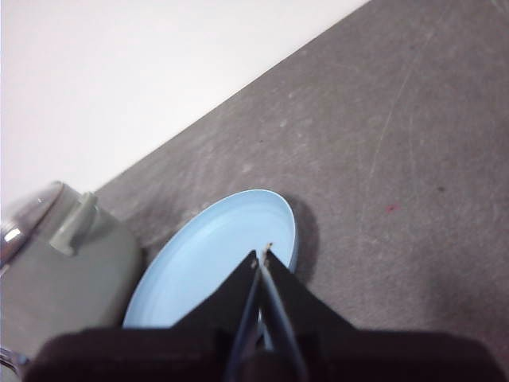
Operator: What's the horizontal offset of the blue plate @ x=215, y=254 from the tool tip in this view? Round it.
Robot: left by 0.05 m
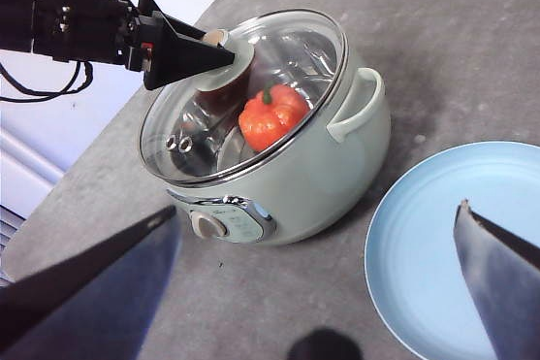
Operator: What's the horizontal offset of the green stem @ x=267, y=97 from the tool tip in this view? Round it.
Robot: left by 0.05 m
